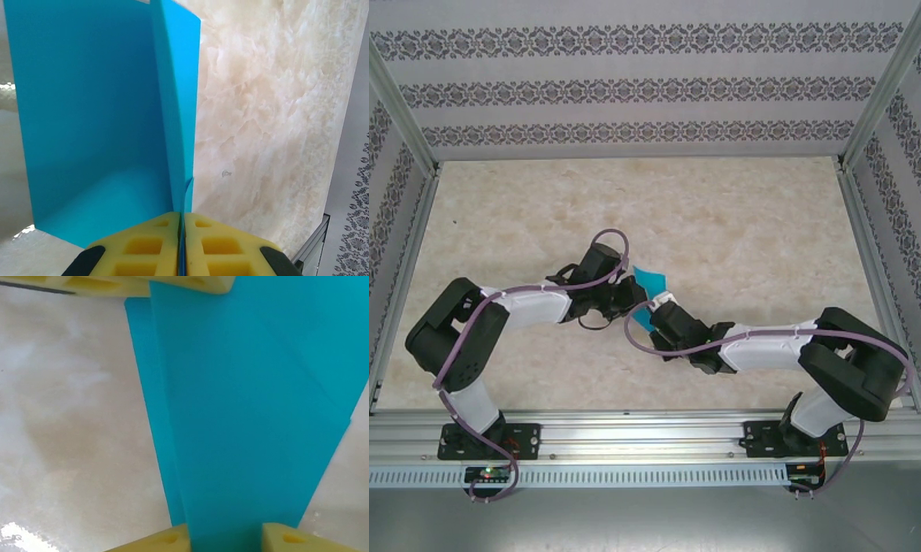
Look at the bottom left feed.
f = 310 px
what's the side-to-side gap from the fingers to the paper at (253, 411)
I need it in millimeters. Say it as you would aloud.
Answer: Eight millimetres right
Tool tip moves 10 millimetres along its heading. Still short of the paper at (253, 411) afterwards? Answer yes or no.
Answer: Yes
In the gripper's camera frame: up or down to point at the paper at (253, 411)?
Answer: Up
